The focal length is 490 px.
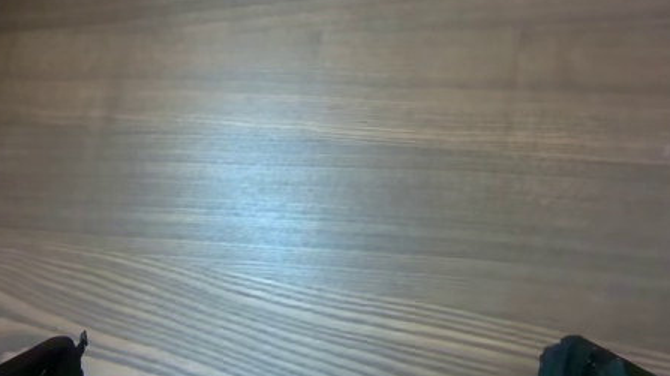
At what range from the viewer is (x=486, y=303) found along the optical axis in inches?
13.62

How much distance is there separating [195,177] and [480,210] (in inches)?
9.47

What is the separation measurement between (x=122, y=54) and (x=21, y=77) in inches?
4.96

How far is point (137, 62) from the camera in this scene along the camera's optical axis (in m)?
0.472

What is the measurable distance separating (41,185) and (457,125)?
0.397m

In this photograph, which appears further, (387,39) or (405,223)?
(387,39)

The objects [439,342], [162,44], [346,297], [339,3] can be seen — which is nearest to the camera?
[439,342]

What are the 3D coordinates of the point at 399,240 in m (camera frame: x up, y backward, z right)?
(-0.040, -0.371, 0.049)

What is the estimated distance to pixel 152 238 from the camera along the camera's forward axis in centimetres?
42.3

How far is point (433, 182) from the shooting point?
0.375m

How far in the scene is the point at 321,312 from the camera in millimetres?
373

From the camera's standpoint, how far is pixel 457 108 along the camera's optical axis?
0.383 m

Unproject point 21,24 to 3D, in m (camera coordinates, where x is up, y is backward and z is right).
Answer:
(0.181, -0.527, -0.348)

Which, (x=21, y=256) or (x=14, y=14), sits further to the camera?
(x=14, y=14)

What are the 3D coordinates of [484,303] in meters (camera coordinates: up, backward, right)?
(-0.082, -0.346, 0.106)

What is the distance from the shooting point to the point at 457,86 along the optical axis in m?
0.387

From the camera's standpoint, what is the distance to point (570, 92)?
0.365 metres

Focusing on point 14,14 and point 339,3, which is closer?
point 339,3

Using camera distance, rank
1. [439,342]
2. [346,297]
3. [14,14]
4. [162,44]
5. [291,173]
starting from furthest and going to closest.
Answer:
[14,14]
[162,44]
[291,173]
[346,297]
[439,342]

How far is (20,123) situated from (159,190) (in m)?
0.193

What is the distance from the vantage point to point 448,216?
1.200ft

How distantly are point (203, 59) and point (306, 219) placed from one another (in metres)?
0.188

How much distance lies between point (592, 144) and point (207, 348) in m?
0.331
